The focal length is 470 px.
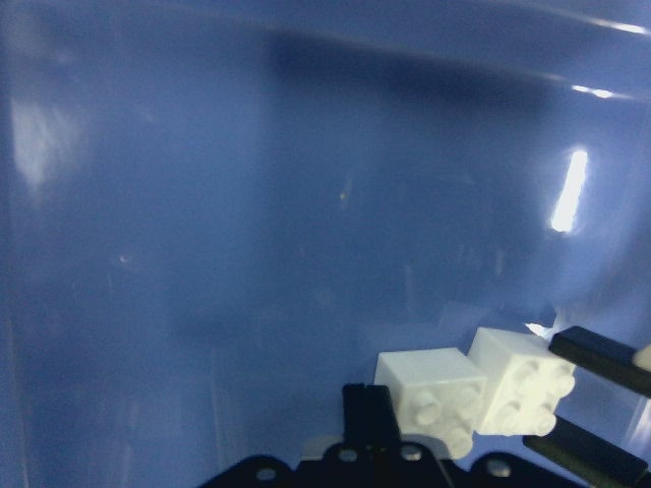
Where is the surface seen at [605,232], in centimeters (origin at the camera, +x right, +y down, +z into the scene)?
(10.6, -0.5, 17.9)

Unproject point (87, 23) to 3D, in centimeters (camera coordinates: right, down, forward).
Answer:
(-5.6, -5.2, 10.9)

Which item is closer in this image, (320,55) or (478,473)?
(478,473)

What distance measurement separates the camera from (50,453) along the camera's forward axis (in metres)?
0.141

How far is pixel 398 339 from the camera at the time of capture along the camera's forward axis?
0.545 feet

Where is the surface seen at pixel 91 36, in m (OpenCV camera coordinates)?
(-0.056, -0.049, 0.110)

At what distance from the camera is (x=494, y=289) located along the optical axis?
17.2cm

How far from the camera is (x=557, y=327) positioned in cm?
18.8

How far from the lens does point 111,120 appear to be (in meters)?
0.117

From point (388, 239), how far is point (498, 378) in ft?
0.200

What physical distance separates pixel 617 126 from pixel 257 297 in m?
0.137

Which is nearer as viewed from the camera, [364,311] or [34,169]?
[34,169]

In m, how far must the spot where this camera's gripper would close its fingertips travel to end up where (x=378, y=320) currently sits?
0.032

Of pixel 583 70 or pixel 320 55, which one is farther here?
pixel 583 70

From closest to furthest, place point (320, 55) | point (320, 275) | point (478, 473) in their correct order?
point (478, 473) < point (320, 55) < point (320, 275)

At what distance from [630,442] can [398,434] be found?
0.174 m

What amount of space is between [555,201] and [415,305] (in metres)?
0.062

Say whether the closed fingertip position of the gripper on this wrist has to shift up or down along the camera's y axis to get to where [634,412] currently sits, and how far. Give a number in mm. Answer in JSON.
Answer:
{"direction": "down", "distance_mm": 22}

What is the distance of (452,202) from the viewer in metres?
0.154

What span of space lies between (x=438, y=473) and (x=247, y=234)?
0.079 metres

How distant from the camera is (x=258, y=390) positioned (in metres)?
0.156

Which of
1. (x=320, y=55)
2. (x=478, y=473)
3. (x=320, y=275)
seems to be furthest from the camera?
(x=320, y=275)

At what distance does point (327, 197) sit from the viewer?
0.141 metres

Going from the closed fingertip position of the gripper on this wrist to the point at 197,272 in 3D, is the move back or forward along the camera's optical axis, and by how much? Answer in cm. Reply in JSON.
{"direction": "back", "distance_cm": 2.4}

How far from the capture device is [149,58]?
115 mm

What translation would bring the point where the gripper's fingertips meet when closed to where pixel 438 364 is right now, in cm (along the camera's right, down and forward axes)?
(2.5, -1.7, -0.1)

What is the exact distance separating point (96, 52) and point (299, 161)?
0.186 feet
